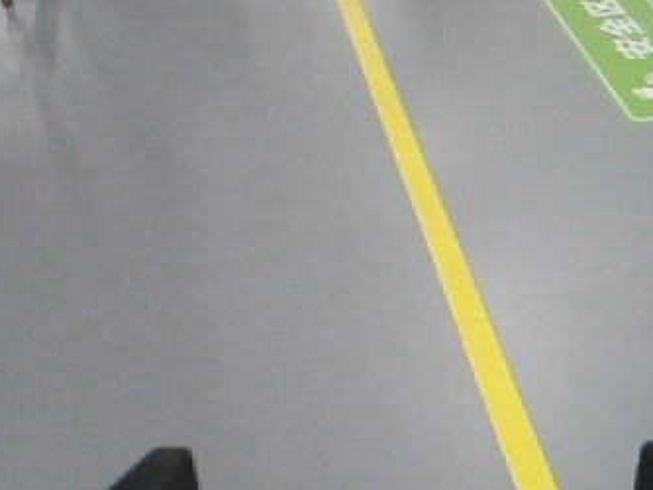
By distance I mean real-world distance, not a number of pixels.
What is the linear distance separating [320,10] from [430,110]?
54.8 cm

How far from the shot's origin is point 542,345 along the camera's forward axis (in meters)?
1.310

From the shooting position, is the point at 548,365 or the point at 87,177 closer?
the point at 548,365

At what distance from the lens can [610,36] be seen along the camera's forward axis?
92.27 inches

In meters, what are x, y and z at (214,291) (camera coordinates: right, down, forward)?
(-0.187, 0.078, 1.653)

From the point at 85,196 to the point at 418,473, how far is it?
89.5 cm

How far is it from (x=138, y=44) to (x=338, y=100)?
0.543 meters

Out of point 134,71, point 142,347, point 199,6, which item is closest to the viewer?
point 142,347

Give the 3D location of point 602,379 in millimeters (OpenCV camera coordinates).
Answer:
(365, 178, 1253)

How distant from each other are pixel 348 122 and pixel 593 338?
2.965 feet

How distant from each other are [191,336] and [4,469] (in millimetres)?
335

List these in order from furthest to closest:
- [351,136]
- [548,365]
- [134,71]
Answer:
[134,71] > [351,136] > [548,365]

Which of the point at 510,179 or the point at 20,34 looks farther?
the point at 20,34

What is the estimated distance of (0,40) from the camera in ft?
7.868

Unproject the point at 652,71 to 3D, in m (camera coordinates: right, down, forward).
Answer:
(0.754, -0.404, 2.205)

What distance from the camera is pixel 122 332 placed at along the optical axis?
5.213 feet

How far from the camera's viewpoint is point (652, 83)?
2.164m

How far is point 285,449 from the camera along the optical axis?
4.535 feet

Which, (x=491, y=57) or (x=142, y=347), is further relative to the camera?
(x=491, y=57)

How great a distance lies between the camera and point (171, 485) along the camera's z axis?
0.104 meters

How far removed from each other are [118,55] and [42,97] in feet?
0.738

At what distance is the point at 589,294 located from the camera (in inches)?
54.76

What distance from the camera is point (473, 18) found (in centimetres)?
243.6
